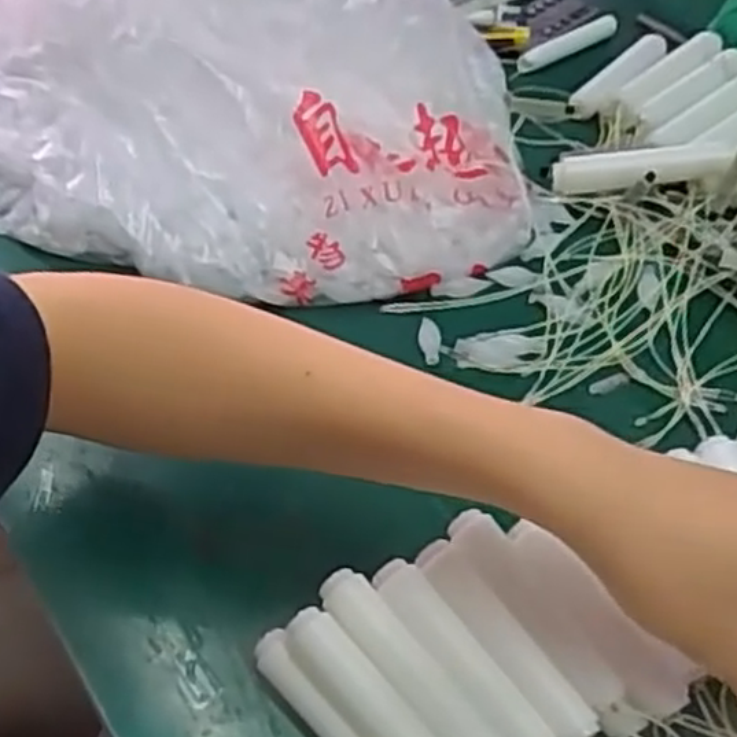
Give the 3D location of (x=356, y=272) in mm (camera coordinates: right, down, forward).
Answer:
(-10, -48, 501)

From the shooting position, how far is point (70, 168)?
1.637 ft

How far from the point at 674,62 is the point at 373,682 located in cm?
46.1

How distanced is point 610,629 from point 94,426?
211 millimetres

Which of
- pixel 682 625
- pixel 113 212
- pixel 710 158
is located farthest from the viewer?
pixel 710 158

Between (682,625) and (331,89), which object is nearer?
(682,625)

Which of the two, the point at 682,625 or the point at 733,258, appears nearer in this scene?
the point at 682,625

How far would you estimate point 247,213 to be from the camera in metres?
0.490

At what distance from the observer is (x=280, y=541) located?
391 mm

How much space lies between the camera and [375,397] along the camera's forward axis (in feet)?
1.026

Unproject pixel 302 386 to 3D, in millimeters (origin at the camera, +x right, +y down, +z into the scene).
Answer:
(-24, 7, 313)

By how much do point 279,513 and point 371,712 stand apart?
10.9cm

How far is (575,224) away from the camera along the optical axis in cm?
55.8

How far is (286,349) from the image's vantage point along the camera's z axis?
0.319m

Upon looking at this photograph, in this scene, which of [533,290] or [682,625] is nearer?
[682,625]

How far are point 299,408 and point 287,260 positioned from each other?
18.9 centimetres

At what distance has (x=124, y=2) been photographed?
1.784ft

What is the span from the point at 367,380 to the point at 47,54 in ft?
1.193

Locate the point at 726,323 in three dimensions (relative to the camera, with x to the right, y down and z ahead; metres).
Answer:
(0.182, -0.019, 0.520)

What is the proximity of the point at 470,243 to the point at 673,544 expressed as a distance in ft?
0.861

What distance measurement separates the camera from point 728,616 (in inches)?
11.55

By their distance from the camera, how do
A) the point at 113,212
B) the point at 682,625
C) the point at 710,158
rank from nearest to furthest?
1. the point at 682,625
2. the point at 113,212
3. the point at 710,158

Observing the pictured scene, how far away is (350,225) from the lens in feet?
1.641
